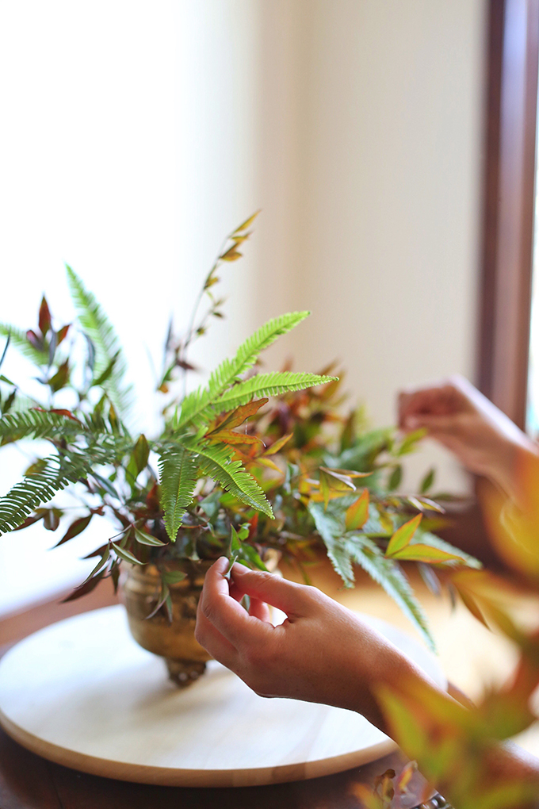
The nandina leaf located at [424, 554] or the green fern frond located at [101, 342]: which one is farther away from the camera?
green fern frond

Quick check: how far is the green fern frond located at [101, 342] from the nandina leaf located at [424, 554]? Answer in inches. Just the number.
13.9

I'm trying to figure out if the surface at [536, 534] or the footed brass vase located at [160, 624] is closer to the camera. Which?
surface at [536, 534]

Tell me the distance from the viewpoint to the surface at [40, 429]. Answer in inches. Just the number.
28.5

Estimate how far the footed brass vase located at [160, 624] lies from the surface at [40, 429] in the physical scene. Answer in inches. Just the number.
7.8

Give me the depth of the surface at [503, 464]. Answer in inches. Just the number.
43.4

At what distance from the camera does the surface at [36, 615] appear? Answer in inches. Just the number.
45.6

